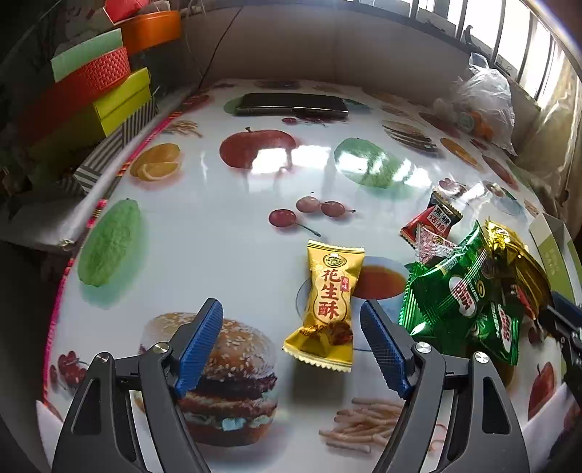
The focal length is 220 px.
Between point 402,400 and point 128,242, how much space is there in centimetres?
23.1

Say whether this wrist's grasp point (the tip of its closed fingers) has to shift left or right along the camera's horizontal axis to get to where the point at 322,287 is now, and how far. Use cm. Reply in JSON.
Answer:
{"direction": "right", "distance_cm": 1.8}

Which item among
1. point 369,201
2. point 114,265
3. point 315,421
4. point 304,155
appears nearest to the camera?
point 315,421

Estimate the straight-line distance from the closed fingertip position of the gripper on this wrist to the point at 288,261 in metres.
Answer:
0.031

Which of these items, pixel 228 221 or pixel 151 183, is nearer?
pixel 228 221

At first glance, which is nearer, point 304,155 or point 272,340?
point 272,340

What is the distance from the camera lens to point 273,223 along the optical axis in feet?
0.546

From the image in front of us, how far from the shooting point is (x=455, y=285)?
0.104 metres

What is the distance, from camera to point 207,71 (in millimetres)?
364

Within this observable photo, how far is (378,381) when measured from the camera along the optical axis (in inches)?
4.23

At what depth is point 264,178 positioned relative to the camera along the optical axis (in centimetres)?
19.5

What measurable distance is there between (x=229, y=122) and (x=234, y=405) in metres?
0.302

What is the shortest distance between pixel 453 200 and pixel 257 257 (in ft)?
0.712

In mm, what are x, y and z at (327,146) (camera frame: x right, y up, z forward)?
(42, 108, 228)

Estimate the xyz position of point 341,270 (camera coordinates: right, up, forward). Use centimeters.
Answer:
(3.0, -1.5, 12.7)

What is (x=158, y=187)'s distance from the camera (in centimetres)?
18.6

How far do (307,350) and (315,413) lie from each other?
0.135ft

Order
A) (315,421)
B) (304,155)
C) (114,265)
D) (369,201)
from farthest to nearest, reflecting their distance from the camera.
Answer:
1. (304,155)
2. (369,201)
3. (114,265)
4. (315,421)

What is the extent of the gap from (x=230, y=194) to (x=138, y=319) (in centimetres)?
12.3

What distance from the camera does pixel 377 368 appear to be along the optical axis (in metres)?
0.112

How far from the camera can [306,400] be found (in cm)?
10.2

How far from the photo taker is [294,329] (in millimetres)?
125

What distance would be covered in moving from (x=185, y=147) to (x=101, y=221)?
12.7cm

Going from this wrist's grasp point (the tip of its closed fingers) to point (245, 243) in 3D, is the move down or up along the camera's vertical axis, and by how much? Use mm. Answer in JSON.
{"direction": "up", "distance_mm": 35}

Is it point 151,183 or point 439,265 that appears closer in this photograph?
point 439,265

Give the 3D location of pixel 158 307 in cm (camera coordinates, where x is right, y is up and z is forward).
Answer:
(-8.7, -4.2, 12.5)

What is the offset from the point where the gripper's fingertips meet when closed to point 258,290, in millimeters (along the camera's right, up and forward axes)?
(-19, 6, 7)
